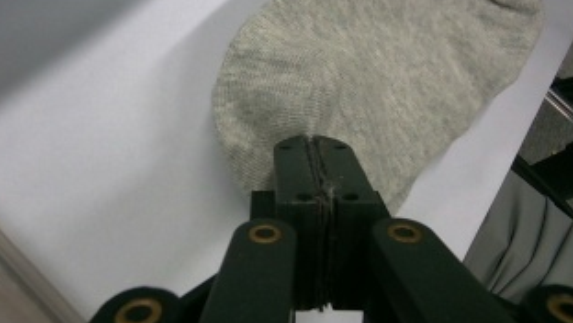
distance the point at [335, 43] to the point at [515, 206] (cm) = 22.1
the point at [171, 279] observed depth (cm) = 11.6
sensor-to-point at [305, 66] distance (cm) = 11.6
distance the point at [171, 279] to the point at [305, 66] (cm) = 7.3
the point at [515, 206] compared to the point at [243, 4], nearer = point at [243, 4]
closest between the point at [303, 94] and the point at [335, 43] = point at [303, 94]
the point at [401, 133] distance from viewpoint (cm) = 13.8
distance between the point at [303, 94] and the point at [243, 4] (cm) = 5.7
